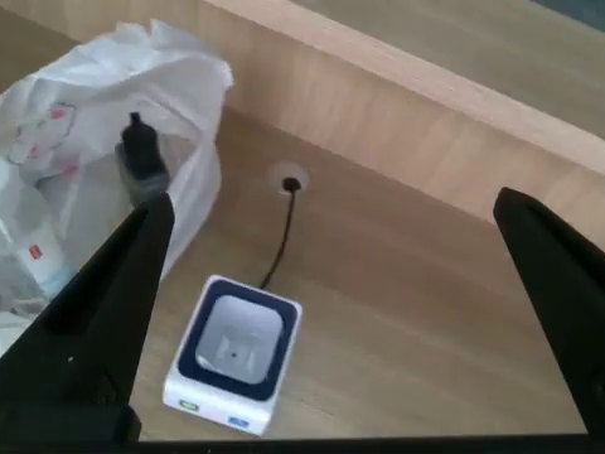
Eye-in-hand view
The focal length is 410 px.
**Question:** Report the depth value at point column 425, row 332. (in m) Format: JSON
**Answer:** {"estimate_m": 0.461}

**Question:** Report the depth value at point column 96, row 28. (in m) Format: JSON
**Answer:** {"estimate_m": 0.541}

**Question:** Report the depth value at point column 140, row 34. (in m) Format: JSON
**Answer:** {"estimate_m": 0.369}

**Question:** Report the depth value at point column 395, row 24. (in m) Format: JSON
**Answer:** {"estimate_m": 0.294}

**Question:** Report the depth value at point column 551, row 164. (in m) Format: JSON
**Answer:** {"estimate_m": 0.460}

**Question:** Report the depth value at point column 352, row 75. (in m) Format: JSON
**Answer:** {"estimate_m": 0.473}

